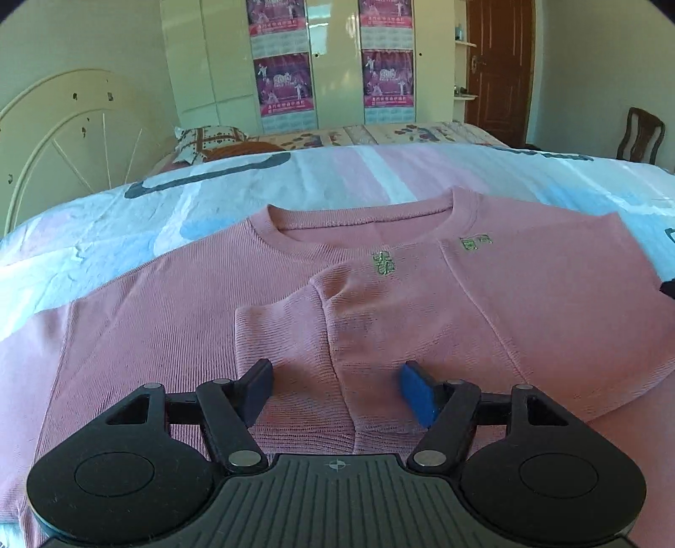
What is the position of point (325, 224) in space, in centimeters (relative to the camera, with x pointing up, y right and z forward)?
(5.8, -1.1, 26.3)

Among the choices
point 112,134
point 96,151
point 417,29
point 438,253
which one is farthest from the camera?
point 417,29

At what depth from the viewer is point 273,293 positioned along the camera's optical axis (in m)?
0.203

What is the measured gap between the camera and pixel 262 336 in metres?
0.175

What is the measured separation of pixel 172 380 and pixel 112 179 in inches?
54.30

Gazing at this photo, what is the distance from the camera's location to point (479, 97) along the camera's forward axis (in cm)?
247.7

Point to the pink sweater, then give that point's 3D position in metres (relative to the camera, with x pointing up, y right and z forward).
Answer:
[443,312], at (-0.012, 0.062, 0.182)

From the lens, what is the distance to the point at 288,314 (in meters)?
0.185

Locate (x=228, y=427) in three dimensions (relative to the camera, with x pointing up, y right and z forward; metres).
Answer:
(-0.035, -0.028, 0.073)

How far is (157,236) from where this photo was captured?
0.912 feet

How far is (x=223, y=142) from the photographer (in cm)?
130.5

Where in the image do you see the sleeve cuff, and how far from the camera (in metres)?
[287,337], 0.171 metres

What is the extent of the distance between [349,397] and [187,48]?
2.468m

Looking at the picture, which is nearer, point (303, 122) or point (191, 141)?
point (191, 141)

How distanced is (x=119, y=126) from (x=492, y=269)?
1.618 m

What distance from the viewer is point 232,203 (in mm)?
311

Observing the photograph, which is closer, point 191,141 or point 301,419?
point 301,419

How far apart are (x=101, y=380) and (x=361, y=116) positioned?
2416 millimetres

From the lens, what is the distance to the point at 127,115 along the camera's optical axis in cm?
112.4
